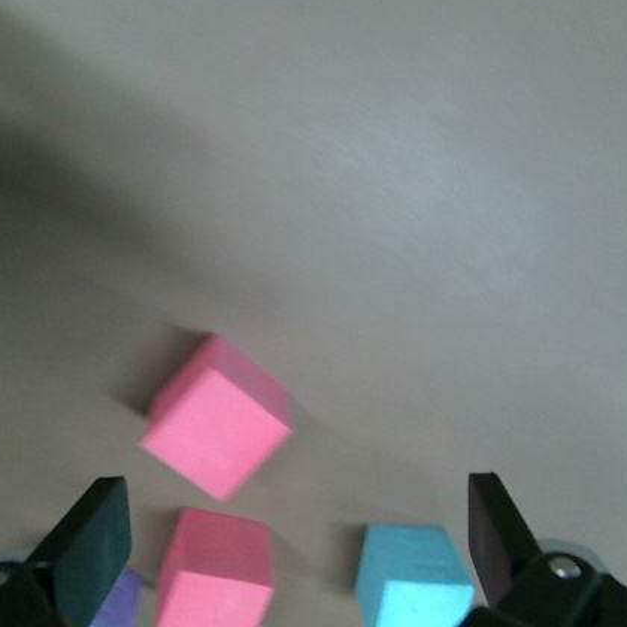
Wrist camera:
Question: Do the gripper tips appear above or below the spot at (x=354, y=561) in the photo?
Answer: above

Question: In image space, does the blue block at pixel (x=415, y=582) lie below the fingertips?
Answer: yes

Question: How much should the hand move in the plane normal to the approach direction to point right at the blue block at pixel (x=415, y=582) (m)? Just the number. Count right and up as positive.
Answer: (+0.062, -0.162)

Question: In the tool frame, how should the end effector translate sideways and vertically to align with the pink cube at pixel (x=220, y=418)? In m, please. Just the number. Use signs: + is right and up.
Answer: (-0.052, -0.038)

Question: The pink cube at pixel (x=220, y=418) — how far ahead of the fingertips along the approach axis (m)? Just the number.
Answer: 0.147

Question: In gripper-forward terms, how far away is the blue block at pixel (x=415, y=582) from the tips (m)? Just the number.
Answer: 0.185

